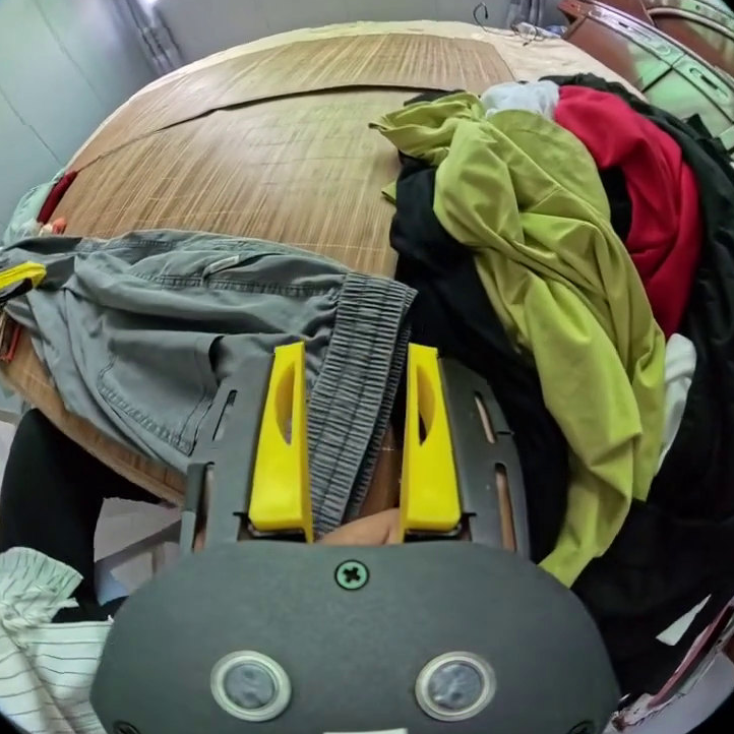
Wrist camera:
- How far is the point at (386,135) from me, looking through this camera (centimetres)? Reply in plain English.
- 30.8 cm or so.
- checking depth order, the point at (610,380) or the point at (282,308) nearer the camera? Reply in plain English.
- The point at (610,380) is nearer the lens.
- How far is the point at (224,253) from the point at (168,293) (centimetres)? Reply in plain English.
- Straight line: 7.8 cm.
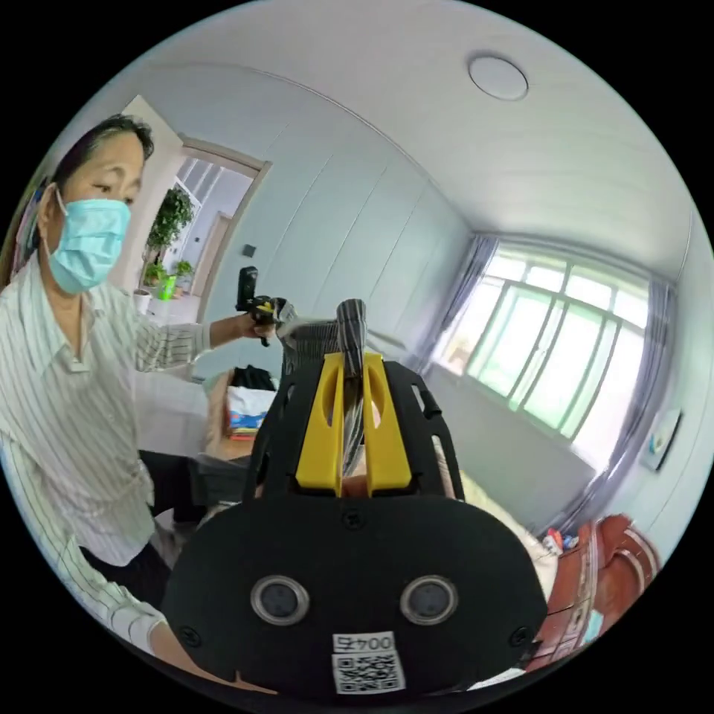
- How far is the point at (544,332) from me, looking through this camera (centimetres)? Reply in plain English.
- 181.6 cm or so.
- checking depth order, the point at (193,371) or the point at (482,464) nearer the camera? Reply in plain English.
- The point at (193,371) is nearer the lens.
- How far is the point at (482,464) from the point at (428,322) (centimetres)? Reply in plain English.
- Straight line: 199.2 cm.
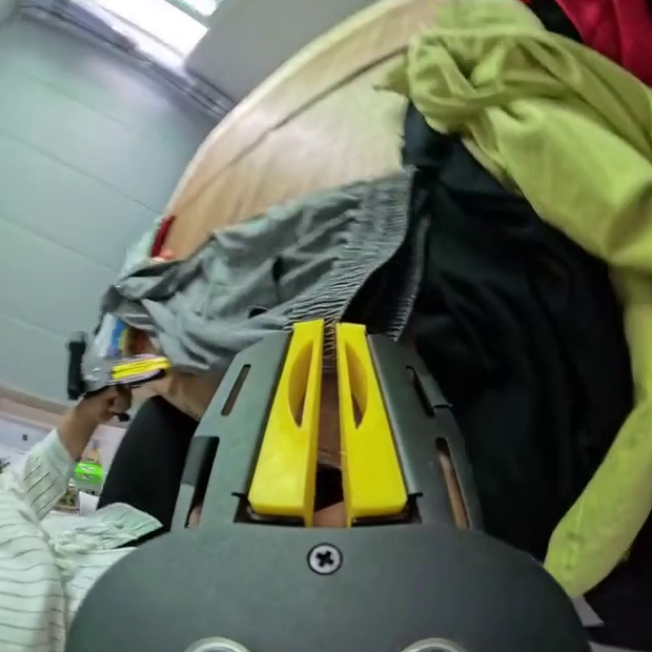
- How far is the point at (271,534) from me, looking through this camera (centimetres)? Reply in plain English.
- 4.8 cm or so.
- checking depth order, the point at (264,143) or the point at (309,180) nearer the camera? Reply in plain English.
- The point at (309,180) is nearer the lens.
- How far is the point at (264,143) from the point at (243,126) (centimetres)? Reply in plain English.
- Straight line: 52.8 cm.
